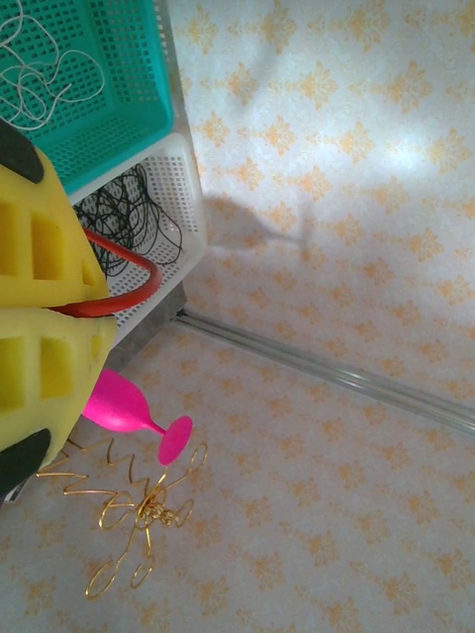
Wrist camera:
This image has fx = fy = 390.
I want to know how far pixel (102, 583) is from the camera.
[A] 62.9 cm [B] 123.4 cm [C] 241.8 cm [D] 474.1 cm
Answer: [A] 62.9 cm
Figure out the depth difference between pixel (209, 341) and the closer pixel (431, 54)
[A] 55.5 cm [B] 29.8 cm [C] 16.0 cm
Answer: [A] 55.5 cm
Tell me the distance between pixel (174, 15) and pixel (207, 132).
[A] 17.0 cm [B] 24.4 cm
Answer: [A] 17.0 cm
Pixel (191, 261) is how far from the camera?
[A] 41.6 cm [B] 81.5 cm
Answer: [B] 81.5 cm
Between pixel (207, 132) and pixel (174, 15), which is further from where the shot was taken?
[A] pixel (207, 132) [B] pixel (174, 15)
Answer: [A] pixel (207, 132)
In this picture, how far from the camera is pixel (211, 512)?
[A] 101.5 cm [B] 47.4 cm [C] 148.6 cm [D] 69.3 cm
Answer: [D] 69.3 cm
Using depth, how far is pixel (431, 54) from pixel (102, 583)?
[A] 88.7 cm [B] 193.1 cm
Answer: [A] 88.7 cm
